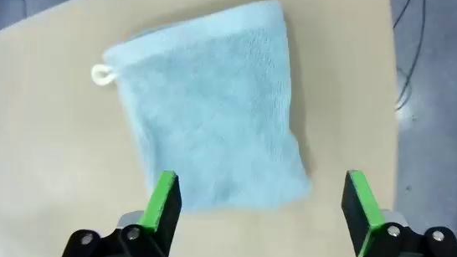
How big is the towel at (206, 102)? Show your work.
True span: about 17.8 cm
Edges: (183, 21), (235, 206)
Span in pixels = sqrt((235 - 183)^2 + (206 - 21)^2) = 192 px
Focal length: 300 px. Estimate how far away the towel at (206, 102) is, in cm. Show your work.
Distance = focal length * true span / span in pixels = 300 * 17.8 / 192 = 27.8 cm
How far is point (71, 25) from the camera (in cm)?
29.5
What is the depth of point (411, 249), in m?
0.084
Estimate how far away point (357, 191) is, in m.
0.115
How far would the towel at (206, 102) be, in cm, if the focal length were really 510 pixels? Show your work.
Distance = focal length * true span / span in pixels = 510 * 17.8 / 192 = 47.3 cm
